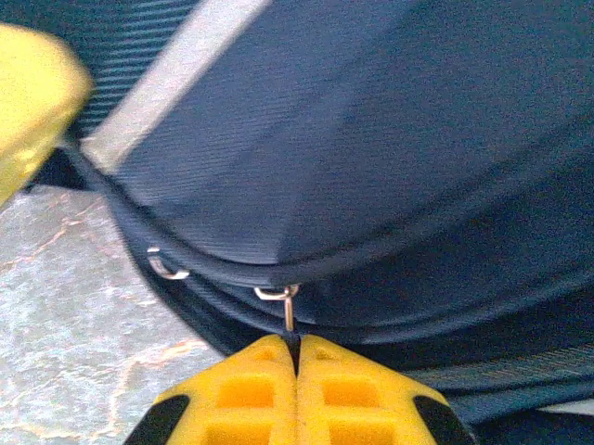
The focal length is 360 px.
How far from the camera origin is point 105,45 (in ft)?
0.283

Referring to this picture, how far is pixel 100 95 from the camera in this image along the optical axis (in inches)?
3.54

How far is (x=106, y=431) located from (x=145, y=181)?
186mm

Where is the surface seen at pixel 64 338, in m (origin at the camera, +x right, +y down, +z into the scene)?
(-0.143, 0.072, 0.217)

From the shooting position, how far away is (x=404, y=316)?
112 mm

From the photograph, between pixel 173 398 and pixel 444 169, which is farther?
pixel 444 169

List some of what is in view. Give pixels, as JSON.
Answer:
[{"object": "student bag", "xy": [371, 139]}]

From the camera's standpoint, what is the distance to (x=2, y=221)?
0.239m

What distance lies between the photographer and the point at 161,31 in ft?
0.271

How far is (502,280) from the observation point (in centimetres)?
10.3

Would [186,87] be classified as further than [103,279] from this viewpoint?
No

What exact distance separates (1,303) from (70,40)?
0.745ft

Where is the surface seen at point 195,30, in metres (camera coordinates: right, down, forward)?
(-0.024, -0.042, 0.080)

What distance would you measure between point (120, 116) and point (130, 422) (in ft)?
0.600

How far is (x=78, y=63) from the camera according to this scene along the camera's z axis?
90 millimetres

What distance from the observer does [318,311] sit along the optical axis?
4.55 inches

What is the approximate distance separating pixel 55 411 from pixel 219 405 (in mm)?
220

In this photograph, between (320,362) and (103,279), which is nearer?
(320,362)
